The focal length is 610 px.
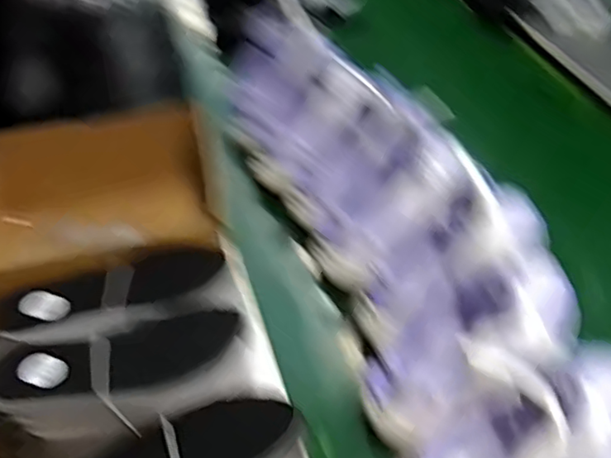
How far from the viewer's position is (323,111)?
2.543ft

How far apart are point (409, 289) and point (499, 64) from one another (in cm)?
60.6

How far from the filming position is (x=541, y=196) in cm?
105.2

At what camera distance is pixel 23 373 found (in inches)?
20.80

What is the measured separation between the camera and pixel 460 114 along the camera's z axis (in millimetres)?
1057

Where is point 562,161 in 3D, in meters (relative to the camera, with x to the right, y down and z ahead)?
(0.445, -0.117, 1.040)

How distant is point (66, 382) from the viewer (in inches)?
21.07

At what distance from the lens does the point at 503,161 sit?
1.058m

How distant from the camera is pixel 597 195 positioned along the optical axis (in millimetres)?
1028

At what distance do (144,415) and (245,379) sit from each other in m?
0.090

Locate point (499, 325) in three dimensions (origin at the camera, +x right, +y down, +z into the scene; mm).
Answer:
(171, 85, 531)

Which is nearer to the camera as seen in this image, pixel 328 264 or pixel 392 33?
pixel 328 264

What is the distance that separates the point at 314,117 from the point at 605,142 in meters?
0.555

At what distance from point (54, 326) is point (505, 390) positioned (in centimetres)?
40.0

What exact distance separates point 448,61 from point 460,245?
22.39 inches

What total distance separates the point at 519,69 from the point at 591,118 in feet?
0.488

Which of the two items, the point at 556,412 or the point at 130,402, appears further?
the point at 130,402

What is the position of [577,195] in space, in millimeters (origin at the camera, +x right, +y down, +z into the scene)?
(470, -58, 1037)

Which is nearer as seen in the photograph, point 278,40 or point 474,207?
point 474,207

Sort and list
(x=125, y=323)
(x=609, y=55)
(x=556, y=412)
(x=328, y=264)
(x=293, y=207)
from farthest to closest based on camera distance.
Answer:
(x=609, y=55)
(x=293, y=207)
(x=328, y=264)
(x=125, y=323)
(x=556, y=412)

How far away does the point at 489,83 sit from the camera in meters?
1.049

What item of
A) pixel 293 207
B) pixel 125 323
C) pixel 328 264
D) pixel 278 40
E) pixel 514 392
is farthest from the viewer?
pixel 278 40

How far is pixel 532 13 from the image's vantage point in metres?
1.026
